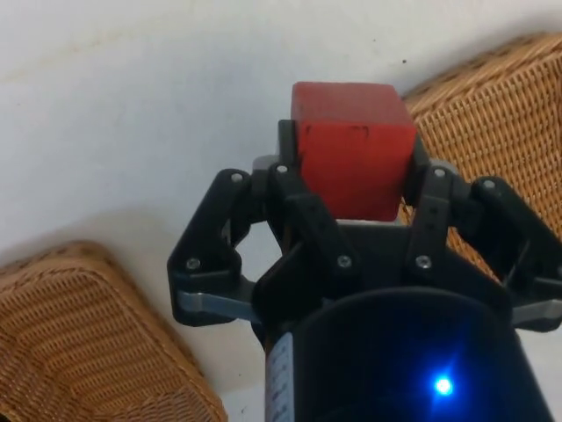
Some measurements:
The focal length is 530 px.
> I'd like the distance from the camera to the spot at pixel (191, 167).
462 millimetres
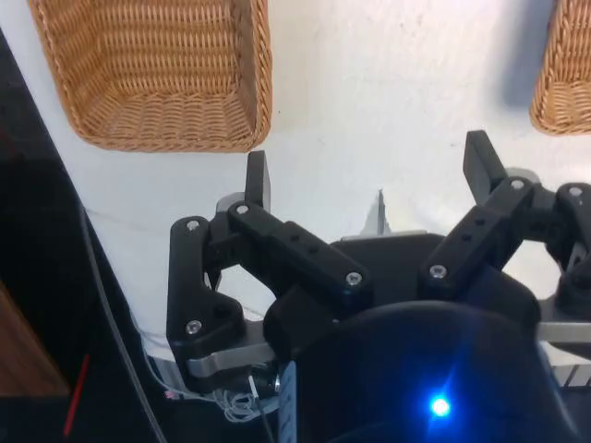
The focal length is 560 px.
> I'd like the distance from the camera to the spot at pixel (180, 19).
533 millimetres
